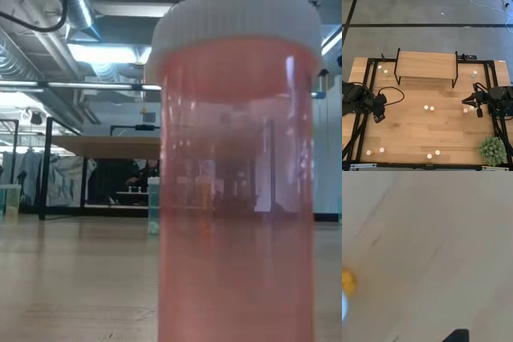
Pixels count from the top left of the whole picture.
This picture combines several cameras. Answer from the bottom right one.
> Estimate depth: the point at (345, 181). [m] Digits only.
0.228
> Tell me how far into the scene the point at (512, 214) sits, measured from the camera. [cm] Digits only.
24.0
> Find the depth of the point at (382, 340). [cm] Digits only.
24.5
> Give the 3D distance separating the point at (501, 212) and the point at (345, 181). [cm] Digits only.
9.8
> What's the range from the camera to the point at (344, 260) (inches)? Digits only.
9.3
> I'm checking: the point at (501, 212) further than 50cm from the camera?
no
